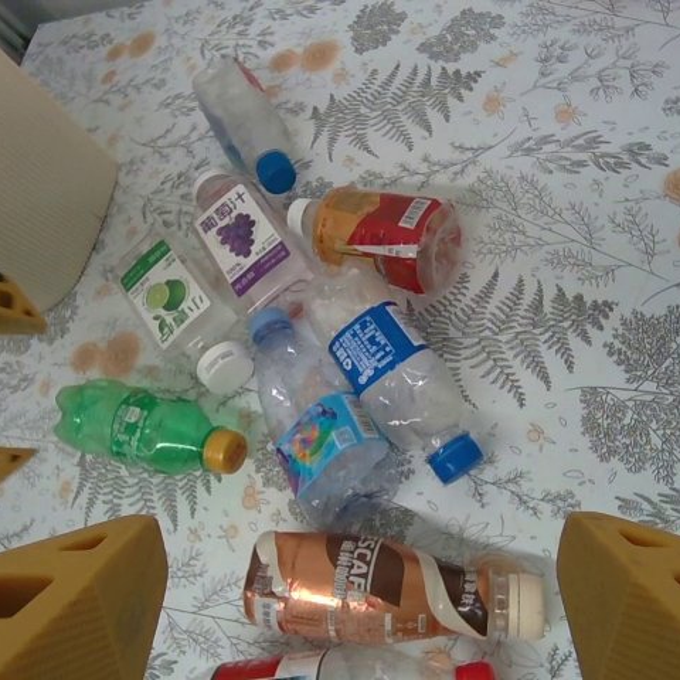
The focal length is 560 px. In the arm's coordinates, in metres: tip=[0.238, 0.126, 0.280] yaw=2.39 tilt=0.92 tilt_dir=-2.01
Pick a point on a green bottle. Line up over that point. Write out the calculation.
Green bottle: at (112, 418)
Going straight down, the gripper lands at: (534, 564)
Gap right in the image ≈ -0.273 m
Gap up in the image ≈ 0.097 m
Image right, in the arm's axes = (cos(yaw), sin(yaw)) = (cos(2.39), sin(2.39)) = (-0.731, 0.683)
Image up, in the arm's axes = (-sin(yaw), cos(yaw)) = (-0.683, -0.731)
Move = gap right · image right + gap up · image up = -0.273 · (-0.731, 0.683) + 0.097 · (-0.683, -0.731) = (0.133, -0.257) m
Target = tip + move = (0.238, 0.126) + (0.133, -0.257) = (0.371, -0.131) m
Distance to move = √(0.133² + (-0.257)²) = 0.289 m
Already lined up (within 0.02 m)? 0.289 ≥ 0.02, so no
